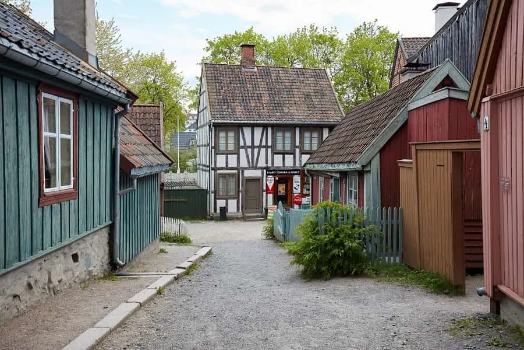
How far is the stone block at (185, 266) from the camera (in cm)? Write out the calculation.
Edge pixels: (176, 267), (193, 263)
Actual size ≈ 37.8 cm
Size in pixels = sqrt((193 - 176)^2 + (267 - 263)^2) = 17 px
Focal length ≈ 520 px
Distance = focal length * actual size / size in pixels = 520 * 37.8 / 17 = 1156.2 cm
